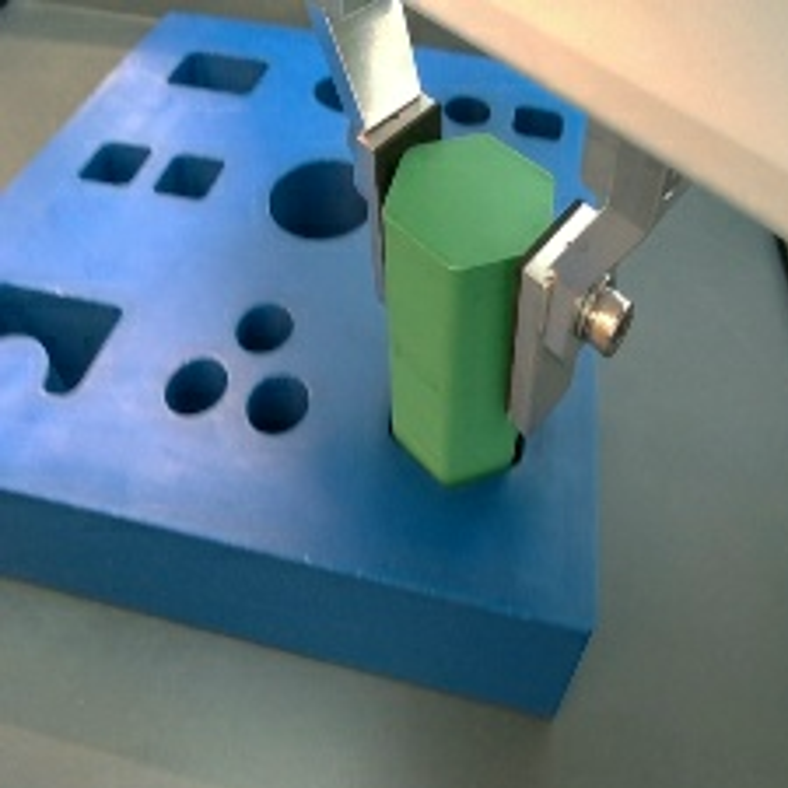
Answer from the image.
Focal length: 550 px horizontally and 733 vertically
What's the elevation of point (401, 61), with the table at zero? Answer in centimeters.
11.5 cm
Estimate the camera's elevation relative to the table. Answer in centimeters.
17.0 cm
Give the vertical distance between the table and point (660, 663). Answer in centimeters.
0.0 cm
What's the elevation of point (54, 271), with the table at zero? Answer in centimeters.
4.9 cm
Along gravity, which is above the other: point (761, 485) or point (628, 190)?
Point (628, 190)
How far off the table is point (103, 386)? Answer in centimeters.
4.9 cm
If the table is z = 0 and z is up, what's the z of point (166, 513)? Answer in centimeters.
4.9 cm
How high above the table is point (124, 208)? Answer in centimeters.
5.0 cm
